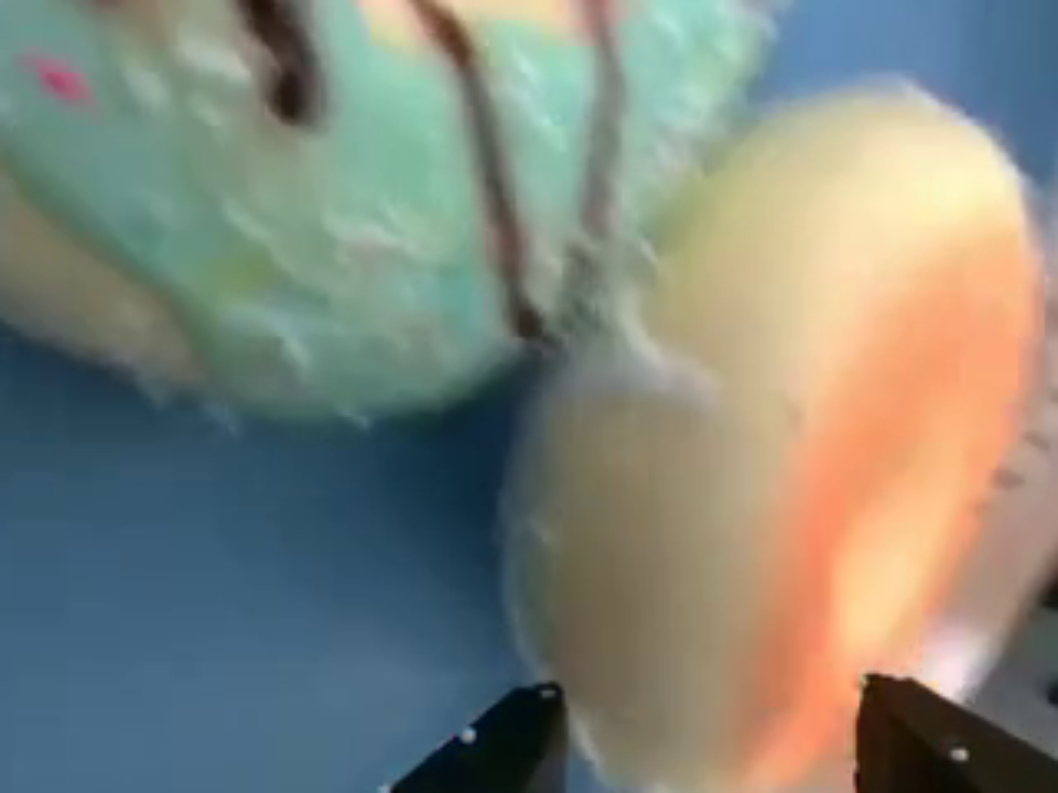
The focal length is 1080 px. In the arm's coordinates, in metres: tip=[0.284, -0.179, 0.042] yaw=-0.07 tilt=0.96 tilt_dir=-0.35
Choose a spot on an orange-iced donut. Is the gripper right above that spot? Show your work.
Orange-iced donut: at (778, 447)
Going straight down, the gripper lands at: (667, 691)
Gap right in the image ≈ 0.010 m
Gap up in the image ≈ 0.026 m
Image right, in the arm's axes = (cos(yaw), sin(yaw)) = (cos(-0.07), sin(-0.07)) = (0.998, -0.070)
Image up, in the arm's axes = (-sin(yaw), cos(yaw)) = (0.070, 0.998)
Move = gap right · image right + gap up · image up = 0.010 · (0.998, -0.070) + 0.026 · (0.070, 0.998) = (0.012, 0.025) m
New position = tip + move = (0.284, -0.179) + (0.012, 0.025) = (0.296, -0.154) m
Distance to move = √(0.012² + 0.025²) = 0.028 m
Lined up (within 0.02 m)? 0.028 ≥ 0.02, so no
